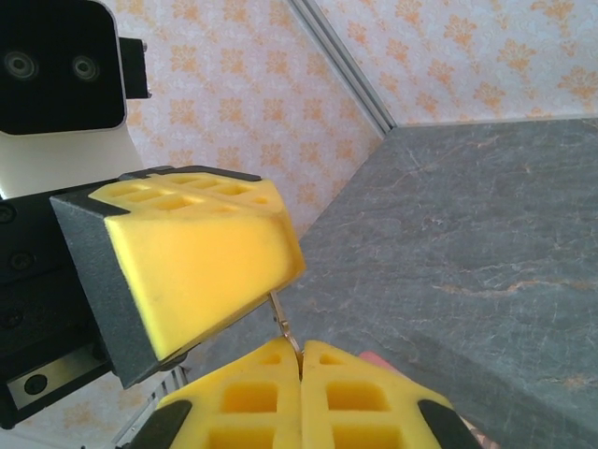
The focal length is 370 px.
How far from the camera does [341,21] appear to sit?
74.0 centimetres

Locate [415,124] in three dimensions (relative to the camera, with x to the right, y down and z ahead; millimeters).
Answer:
(245, -210, 792)

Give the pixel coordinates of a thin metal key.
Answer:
(286,323)

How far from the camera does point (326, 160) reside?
2.787 feet

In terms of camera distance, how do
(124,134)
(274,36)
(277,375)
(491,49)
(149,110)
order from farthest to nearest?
(274,36), (149,110), (491,49), (124,134), (277,375)

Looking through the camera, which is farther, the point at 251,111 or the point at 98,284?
the point at 251,111

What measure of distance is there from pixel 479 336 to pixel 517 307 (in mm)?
51

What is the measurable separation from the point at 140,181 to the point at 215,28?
2.251 feet

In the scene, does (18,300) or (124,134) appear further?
(124,134)

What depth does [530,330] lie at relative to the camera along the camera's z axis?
369 millimetres

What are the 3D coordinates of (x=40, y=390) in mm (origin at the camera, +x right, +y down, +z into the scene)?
(-84, 54, 116)

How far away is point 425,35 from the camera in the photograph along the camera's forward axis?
618 mm

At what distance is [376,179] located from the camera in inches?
29.46

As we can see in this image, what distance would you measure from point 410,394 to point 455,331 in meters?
0.401

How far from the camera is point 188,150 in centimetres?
70.5

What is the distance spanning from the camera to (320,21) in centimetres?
76.0

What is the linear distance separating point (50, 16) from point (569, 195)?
51.9 centimetres

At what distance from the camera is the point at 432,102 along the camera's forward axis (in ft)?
2.403
